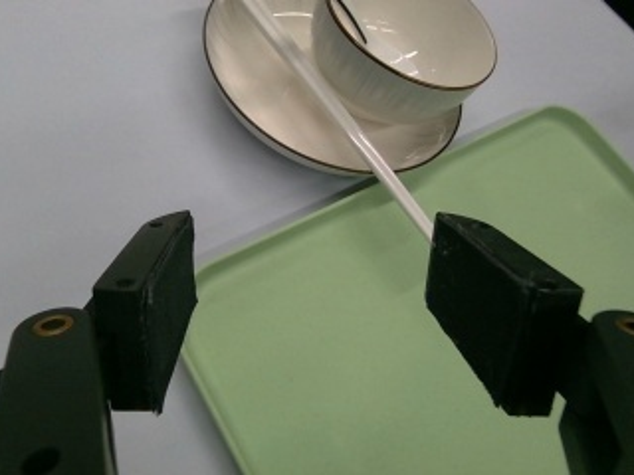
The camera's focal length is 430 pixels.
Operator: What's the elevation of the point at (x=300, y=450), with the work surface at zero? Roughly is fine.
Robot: about 0 mm
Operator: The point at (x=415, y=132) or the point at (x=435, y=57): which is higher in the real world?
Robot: the point at (x=435, y=57)
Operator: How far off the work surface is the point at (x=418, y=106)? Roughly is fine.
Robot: about 56 mm
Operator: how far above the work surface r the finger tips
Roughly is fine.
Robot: about 123 mm
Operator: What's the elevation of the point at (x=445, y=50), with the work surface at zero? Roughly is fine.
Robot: about 49 mm
